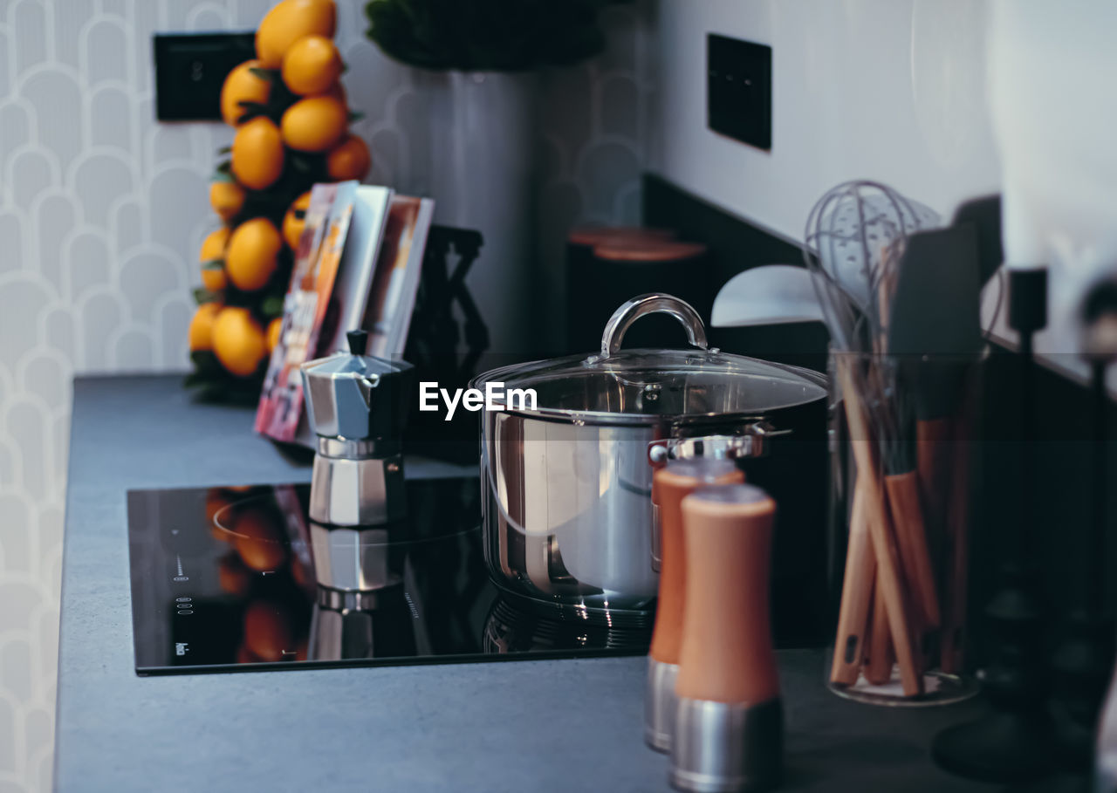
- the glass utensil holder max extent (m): 0.21
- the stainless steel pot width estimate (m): 0.22
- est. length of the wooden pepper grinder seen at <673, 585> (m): 0.17
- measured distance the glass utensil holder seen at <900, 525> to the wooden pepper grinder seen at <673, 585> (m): 0.15
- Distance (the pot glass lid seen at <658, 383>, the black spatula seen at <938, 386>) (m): 0.30
